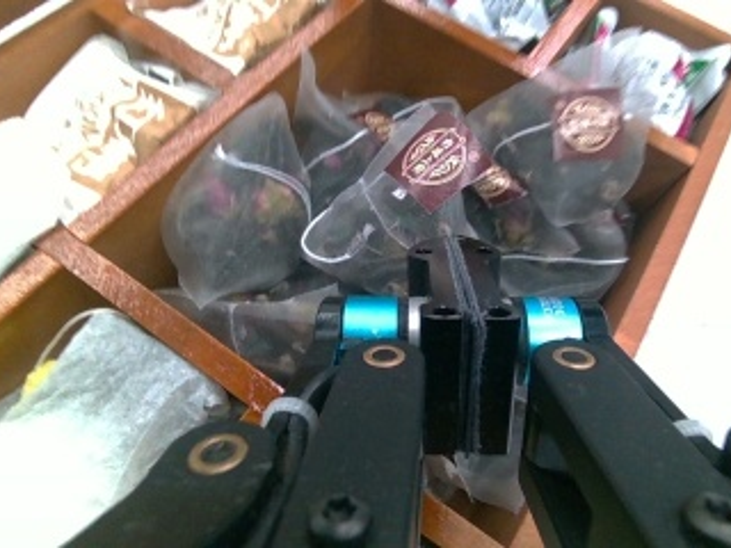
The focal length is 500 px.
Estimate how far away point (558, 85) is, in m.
0.138
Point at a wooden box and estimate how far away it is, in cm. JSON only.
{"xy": [384, 44], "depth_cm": 17.7}
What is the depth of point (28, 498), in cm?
9.6
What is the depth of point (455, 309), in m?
0.090
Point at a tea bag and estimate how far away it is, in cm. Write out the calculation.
Location: (236, 208)
Opposite edges: (163, 224), (306, 179)
Size in pixels = sqrt((306 - 163)^2 + (224 - 179)^2) = 150 px
True size: about 4.0 cm
Distance = focal length * true size / size in pixels = 500 * 4.0 / 150 = 13.3 cm
